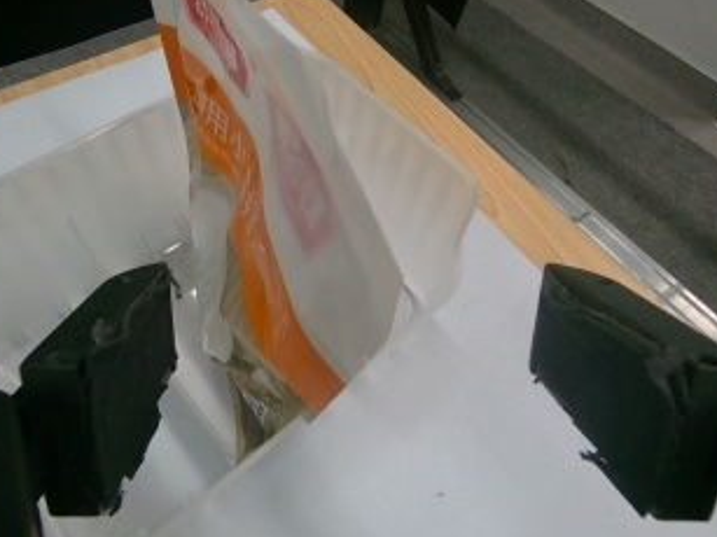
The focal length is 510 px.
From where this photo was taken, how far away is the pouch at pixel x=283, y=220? Approximately 12.6 centimetres
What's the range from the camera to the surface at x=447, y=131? Approximately 39.5 centimetres
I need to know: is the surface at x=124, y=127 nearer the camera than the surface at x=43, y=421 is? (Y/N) N
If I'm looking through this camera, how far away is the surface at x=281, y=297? Approximately 13.6 centimetres
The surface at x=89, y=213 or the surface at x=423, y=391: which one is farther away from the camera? The surface at x=423, y=391
